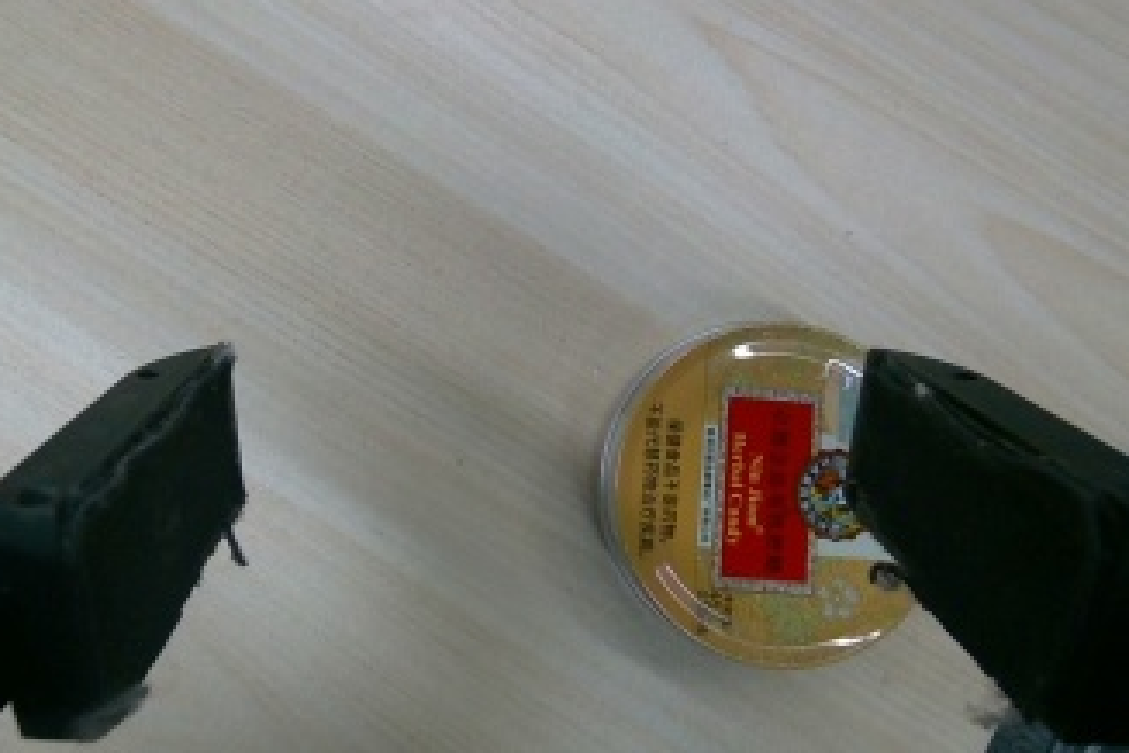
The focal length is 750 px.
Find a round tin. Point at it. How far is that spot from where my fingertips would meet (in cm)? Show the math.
Where the fingertips would meet: pixel (538, 381), depth ≈ 11.2 cm
Round tin: pixel (747, 554), depth ≈ 14.7 cm
Ahead = object depth - fingertip depth = 14.7 - 11.2 = 3.5 cm
Right of the fingertips ≈ 4.4 cm
Down from the fingertips ≈ 3.6 cm
Straight-line distance = sqrt(ahead^2 + right^2 + down^2) = sqrt(3.5^2 + 4.4^2 + 3.6^2) = 6.7 cm
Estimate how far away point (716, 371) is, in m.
0.150
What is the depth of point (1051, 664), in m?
0.065
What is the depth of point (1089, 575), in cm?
6.2
